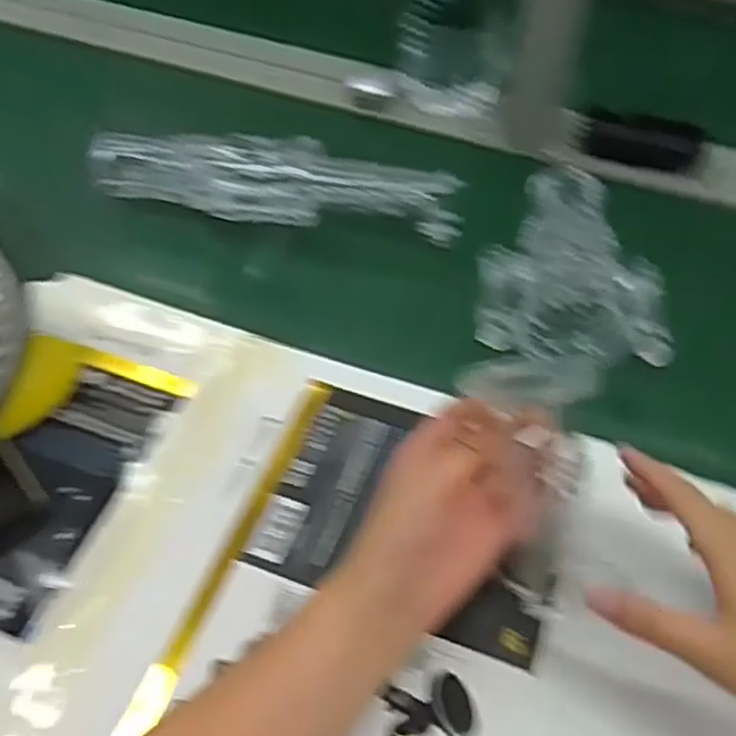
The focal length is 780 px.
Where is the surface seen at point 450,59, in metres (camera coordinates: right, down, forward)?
(0.081, -0.302, 0.762)

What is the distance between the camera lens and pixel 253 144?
0.643 meters

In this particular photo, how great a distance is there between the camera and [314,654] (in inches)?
14.77

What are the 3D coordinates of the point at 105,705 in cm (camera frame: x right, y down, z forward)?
(-14.2, 18.2, 41.9)

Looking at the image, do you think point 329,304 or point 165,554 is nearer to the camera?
point 165,554

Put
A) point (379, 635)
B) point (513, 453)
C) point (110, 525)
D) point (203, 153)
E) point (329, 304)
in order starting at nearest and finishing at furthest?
point (379, 635) < point (513, 453) < point (110, 525) < point (203, 153) < point (329, 304)

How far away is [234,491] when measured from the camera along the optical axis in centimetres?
49.7

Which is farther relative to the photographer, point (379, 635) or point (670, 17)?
point (670, 17)

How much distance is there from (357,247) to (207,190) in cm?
34.3

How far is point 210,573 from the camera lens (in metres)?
0.465

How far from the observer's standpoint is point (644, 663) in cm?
41.9

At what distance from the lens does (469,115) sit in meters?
0.777

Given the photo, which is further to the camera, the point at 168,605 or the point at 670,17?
the point at 670,17

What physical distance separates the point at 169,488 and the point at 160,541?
0.036m

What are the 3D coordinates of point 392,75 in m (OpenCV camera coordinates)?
(0.025, -0.295, 0.783)

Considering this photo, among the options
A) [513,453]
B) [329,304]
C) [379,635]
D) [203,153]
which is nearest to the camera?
[379,635]

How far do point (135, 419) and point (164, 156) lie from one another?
23.7cm

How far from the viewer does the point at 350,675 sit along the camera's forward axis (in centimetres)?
38.3

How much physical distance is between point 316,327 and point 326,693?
664 mm

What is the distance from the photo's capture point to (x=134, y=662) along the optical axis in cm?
43.3

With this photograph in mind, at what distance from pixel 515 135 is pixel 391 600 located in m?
0.476

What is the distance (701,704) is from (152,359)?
406mm

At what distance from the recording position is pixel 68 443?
50.8 centimetres
